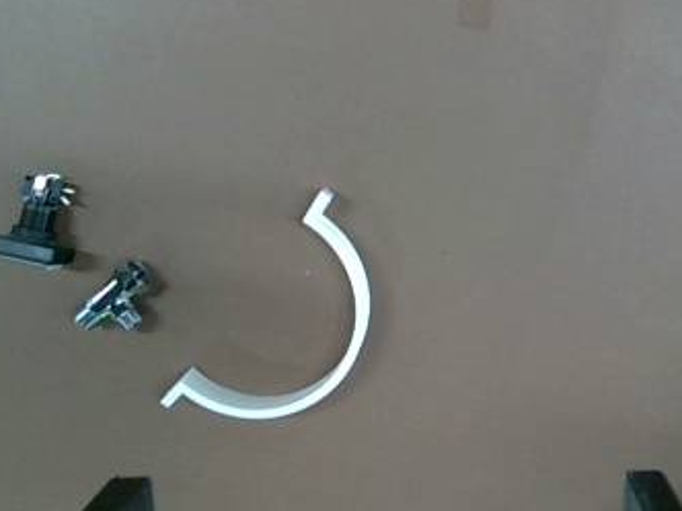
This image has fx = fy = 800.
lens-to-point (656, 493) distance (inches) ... 5.2
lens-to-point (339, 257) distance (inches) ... 22.9
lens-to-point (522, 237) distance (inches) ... 22.4
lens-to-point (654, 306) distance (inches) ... 22.2
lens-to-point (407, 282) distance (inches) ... 23.0
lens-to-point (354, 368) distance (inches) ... 23.7
